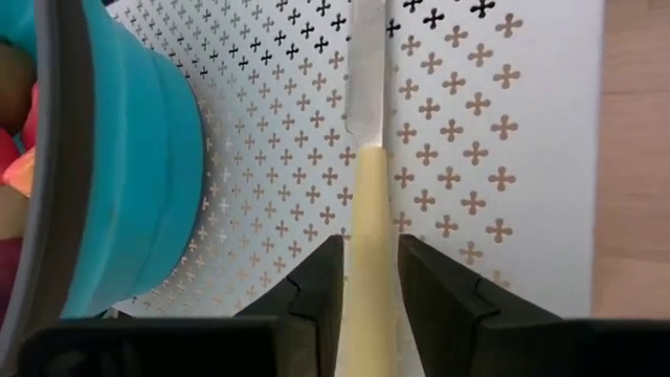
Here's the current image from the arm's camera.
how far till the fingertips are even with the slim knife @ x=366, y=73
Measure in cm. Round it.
4 cm

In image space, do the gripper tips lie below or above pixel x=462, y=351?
above

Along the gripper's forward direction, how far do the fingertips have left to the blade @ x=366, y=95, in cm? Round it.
4 cm

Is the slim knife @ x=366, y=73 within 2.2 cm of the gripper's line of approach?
nope

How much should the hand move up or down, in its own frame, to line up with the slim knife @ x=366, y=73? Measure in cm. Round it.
up 5 cm

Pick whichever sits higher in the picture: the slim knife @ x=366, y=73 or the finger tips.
the slim knife @ x=366, y=73

